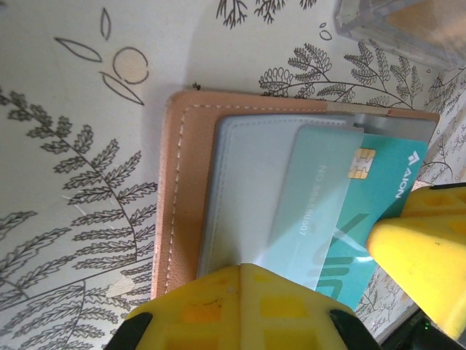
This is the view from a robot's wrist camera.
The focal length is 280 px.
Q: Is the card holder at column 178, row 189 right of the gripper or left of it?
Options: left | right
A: left
